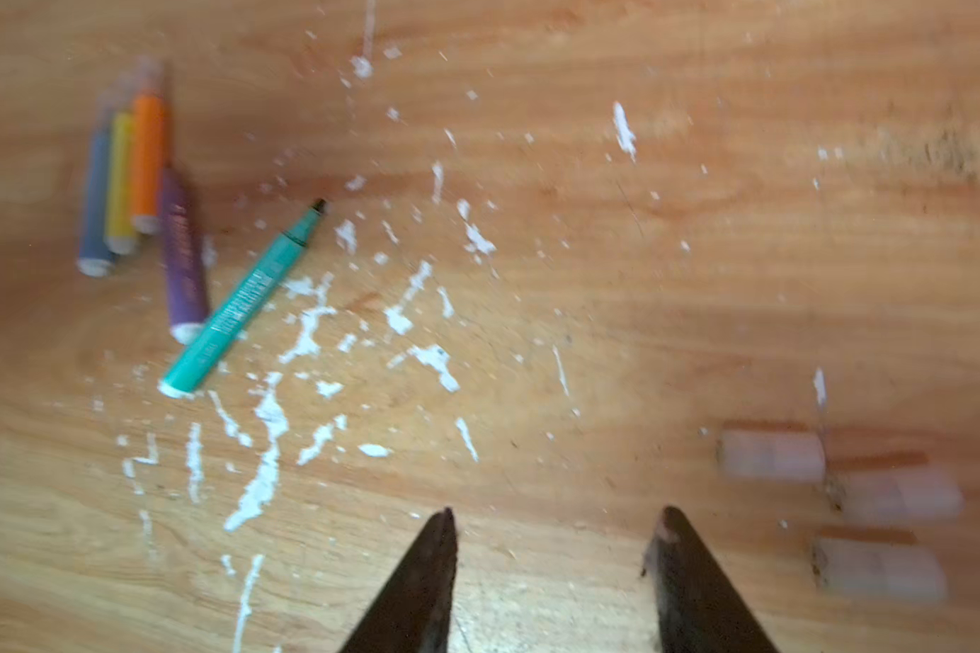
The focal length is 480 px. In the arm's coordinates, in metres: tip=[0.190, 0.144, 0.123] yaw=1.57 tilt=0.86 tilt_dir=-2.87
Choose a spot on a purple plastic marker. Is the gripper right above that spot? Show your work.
Purple plastic marker: pixel (187, 294)
Going straight down, the gripper lands at: (631, 490)
Gap right in the image: about -0.241 m
Gap up in the image: about 0.093 m
Image right, in the arm's axes = (cos(yaw), sin(yaw)) = (cos(1.57), sin(1.57)) = (0.001, 1.000)
Image up, in the arm's axes = (-sin(yaw), cos(yaw)) = (-1.000, 0.001)
Move = gap right * image right + gap up * image up = -0.241 * (0.001, 1.000) + 0.093 * (-1.000, 0.001) = (-0.093, -0.241) m
Target = tip + move = (0.190, 0.144) + (-0.093, -0.241) = (0.097, -0.097) m
Length of the move = sqrt((-0.093)^2 + (-0.241)^2) = 0.258 m
Lined up (within 0.02 m)? 0.258 >= 0.02, so no
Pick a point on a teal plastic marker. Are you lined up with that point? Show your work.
Teal plastic marker: pixel (253, 291)
Going straight down, the gripper lands at: (631, 490)
Gap right in the image: about -0.195 m
Gap up in the image: about 0.092 m
Image right, in the arm's axes = (cos(yaw), sin(yaw)) = (cos(1.57), sin(1.57)) = (0.001, 1.000)
Image up, in the arm's axes = (-sin(yaw), cos(yaw)) = (-1.000, 0.001)
Move = gap right * image right + gap up * image up = -0.195 * (0.001, 1.000) + 0.092 * (-1.000, 0.001) = (-0.092, -0.195) m
Target = tip + move = (0.190, 0.144) + (-0.092, -0.195) = (0.098, -0.051) m
Length of the move = sqrt((-0.092)^2 + (-0.195)^2) = 0.216 m
Lined up (within 0.02 m)? 0.216 >= 0.02, so no
